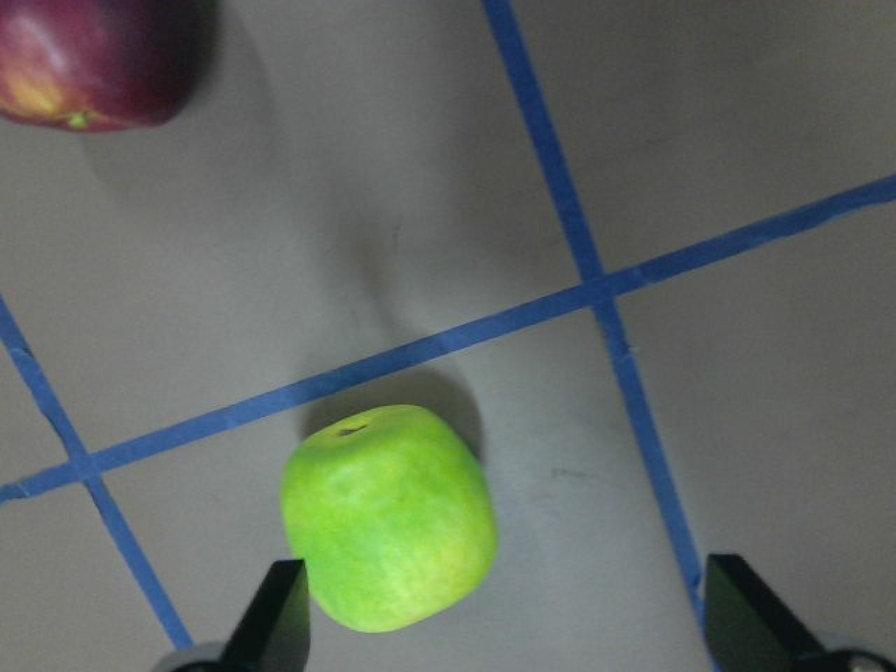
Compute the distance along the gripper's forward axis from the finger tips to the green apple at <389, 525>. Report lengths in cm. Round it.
about 5 centimetres
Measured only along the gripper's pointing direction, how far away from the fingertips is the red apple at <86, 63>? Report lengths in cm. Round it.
about 4 centimetres
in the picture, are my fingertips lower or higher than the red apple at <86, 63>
lower
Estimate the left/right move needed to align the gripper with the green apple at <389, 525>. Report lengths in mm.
left: 33 millimetres
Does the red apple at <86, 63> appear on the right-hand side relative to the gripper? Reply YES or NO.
NO
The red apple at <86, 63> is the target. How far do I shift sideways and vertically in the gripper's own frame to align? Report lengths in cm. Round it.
left: 12 centimetres, up: 13 centimetres
